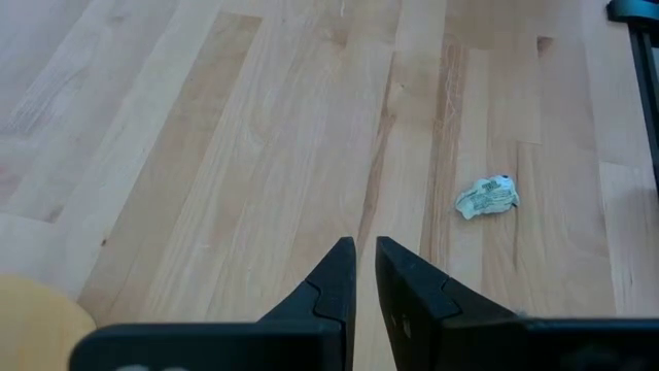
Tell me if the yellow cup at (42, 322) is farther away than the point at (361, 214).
no
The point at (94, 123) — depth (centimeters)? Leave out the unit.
29.5
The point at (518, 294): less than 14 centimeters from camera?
no
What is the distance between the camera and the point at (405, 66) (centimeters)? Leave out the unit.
32.3
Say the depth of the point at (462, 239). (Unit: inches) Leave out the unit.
10.0
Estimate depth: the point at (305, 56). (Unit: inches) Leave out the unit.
12.9
